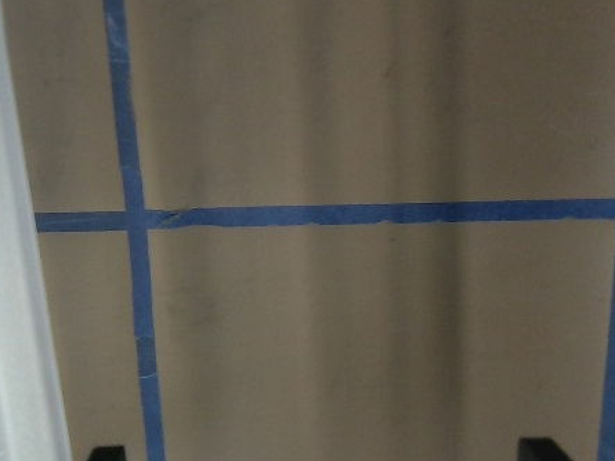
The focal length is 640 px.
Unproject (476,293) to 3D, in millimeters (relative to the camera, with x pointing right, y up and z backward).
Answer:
(84, -31, -326)

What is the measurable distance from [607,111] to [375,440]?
0.658 feet

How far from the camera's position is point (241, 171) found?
1.020 feet

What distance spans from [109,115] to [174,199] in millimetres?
51

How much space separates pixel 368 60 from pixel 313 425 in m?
0.190

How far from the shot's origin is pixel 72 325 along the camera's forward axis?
0.330 metres

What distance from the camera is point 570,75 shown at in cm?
30.0

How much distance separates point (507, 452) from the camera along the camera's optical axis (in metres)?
0.347

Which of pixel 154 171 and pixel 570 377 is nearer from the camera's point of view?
pixel 154 171

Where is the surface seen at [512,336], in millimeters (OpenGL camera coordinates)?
(103, -53, -331)

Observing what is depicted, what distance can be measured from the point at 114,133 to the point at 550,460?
24.2 cm

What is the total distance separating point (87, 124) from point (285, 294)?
5.05 inches

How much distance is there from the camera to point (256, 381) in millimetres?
338

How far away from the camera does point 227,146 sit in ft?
1.010

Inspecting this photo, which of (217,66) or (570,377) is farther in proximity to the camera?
(570,377)

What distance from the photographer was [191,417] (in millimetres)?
342

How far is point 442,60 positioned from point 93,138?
0.556 feet

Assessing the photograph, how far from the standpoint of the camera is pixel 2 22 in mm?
292

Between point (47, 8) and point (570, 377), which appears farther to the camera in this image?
point (570, 377)

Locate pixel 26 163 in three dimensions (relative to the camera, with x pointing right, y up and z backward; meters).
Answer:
(-0.138, 0.033, -0.308)

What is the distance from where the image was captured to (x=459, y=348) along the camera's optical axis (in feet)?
1.093
